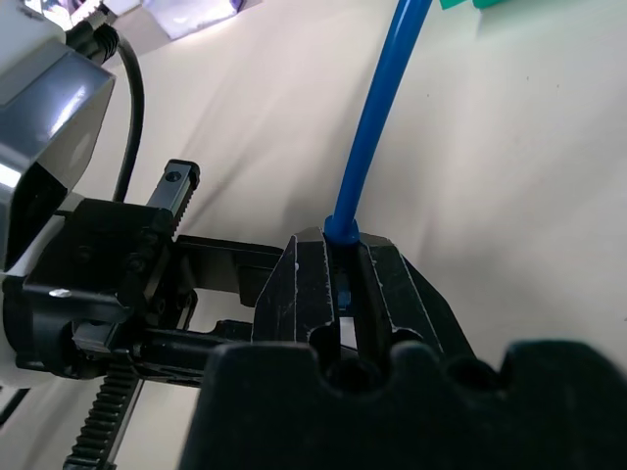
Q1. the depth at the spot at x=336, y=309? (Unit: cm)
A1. 6.9cm

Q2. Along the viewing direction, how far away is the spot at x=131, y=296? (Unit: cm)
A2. 9.8cm

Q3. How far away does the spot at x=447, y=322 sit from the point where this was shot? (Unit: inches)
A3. 2.8in

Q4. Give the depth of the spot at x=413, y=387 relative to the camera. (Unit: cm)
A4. 5.5cm

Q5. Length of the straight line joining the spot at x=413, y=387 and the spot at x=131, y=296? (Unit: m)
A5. 0.074m

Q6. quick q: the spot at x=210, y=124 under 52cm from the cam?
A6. Yes

